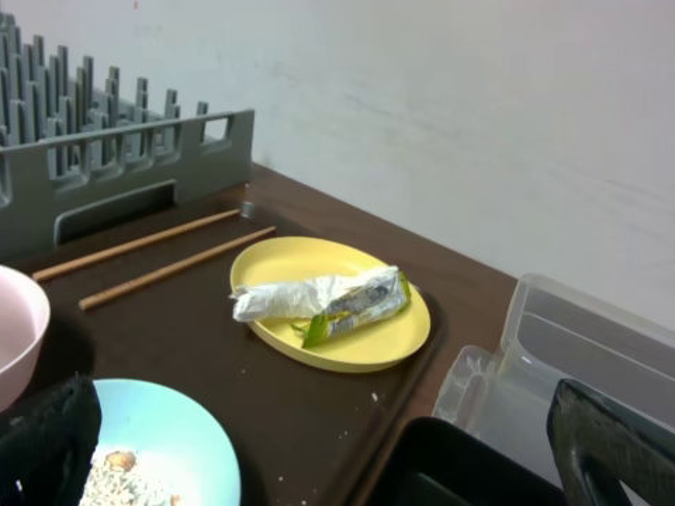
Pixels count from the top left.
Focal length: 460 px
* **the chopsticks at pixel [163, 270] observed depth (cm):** 40.1
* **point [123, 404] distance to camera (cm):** 23.5
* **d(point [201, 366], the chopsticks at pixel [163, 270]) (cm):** 11.6
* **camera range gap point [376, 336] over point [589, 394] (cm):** 31.7
